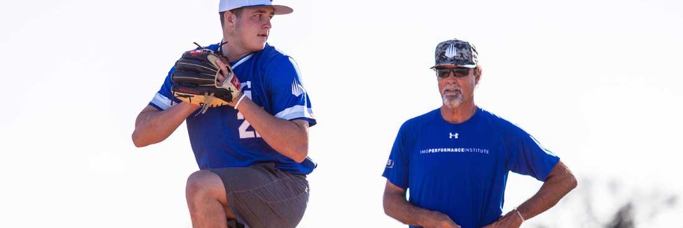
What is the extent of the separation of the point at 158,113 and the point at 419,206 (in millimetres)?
2163

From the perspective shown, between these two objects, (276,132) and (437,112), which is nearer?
(276,132)

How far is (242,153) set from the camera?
14054 mm

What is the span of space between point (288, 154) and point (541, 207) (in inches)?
88.6

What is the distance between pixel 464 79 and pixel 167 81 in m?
2.03

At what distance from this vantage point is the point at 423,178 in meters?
15.1

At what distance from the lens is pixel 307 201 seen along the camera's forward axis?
14539 millimetres

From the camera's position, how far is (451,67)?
49.0 feet

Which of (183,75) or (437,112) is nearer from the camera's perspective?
(183,75)

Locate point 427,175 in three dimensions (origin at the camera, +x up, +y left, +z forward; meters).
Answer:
(-0.42, -0.59, 15.03)

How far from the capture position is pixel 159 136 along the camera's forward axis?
546 inches

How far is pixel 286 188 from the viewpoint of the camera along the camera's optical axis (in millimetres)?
14033

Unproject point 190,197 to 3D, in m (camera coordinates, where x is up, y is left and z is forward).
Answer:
(-0.49, 0.89, 12.98)

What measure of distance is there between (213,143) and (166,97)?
0.51 metres

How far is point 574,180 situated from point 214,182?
10.5 feet

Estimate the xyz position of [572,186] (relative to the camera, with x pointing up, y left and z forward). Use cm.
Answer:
(-49, -158, 1508)

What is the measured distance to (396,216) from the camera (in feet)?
49.6

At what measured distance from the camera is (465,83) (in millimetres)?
15079

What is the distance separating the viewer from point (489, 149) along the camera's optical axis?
14957mm

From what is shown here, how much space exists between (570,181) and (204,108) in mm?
2892
